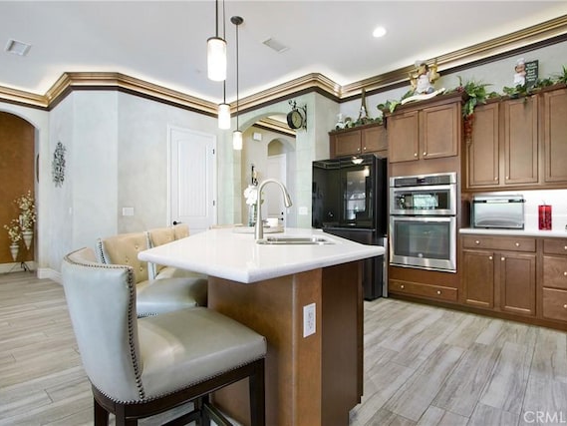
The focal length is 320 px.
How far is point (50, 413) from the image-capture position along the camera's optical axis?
1792 mm

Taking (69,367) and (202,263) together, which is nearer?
(202,263)

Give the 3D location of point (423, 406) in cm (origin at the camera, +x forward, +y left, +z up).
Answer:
(181, -80, -111)

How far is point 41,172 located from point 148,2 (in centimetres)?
387

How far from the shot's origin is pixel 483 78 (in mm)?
3730

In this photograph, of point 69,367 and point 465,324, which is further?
point 465,324

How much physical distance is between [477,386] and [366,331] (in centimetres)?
103

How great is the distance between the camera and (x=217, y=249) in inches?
56.3

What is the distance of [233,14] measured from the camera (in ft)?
10.3

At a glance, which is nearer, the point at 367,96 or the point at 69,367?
the point at 69,367

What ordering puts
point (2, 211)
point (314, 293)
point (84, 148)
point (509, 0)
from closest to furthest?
point (314, 293) → point (509, 0) → point (84, 148) → point (2, 211)

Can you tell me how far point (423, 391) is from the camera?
1955 mm

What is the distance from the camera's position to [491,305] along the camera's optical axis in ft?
10.7

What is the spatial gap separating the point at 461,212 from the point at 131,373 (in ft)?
11.8

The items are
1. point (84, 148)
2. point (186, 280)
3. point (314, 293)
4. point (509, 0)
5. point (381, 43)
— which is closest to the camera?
point (314, 293)

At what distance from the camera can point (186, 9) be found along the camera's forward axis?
3.05m

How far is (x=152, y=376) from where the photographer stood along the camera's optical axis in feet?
3.15

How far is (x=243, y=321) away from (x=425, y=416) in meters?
1.17

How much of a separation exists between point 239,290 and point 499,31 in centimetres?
398

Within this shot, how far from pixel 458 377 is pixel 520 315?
5.08 ft

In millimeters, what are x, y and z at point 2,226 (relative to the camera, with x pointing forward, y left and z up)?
(5802, 5120, -255)

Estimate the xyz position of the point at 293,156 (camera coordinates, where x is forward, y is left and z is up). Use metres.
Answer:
(7.53, -0.24, 1.35)

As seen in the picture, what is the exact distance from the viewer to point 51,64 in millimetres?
4208
